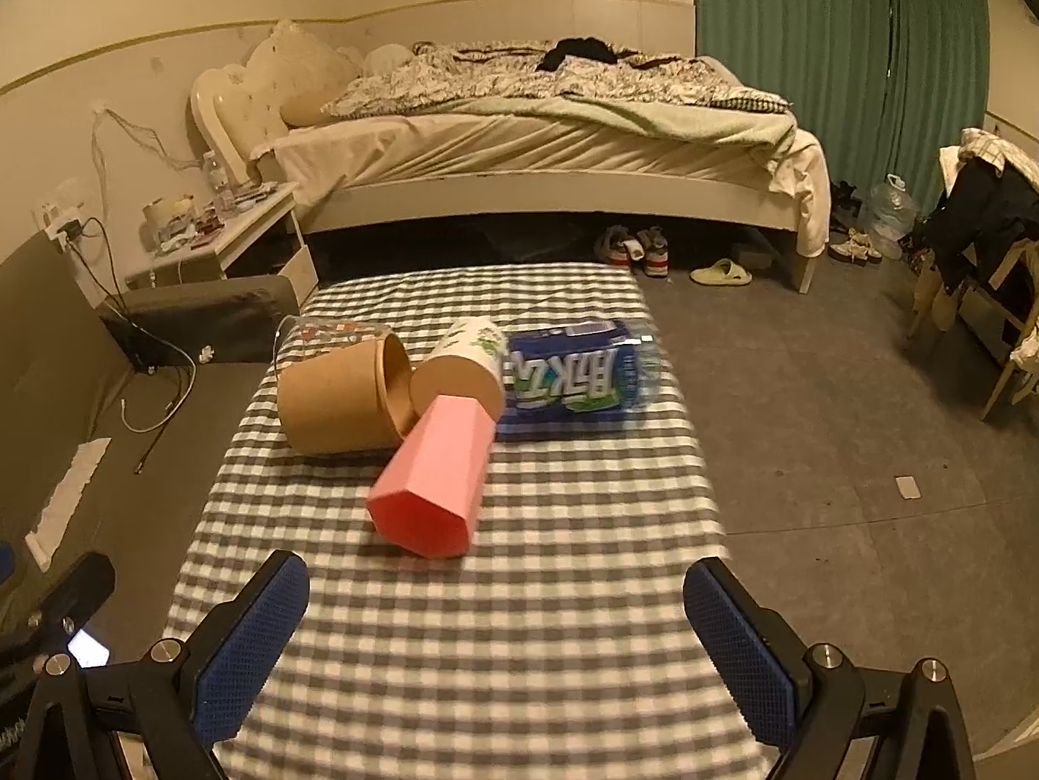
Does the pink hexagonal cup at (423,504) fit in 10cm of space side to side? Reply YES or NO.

YES

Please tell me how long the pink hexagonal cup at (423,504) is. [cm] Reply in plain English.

Probably 10.7cm.

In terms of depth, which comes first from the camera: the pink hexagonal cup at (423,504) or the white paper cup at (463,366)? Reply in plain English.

It looks like the pink hexagonal cup is nearer.

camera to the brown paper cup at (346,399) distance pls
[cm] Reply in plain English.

Its depth is about 29.0cm.

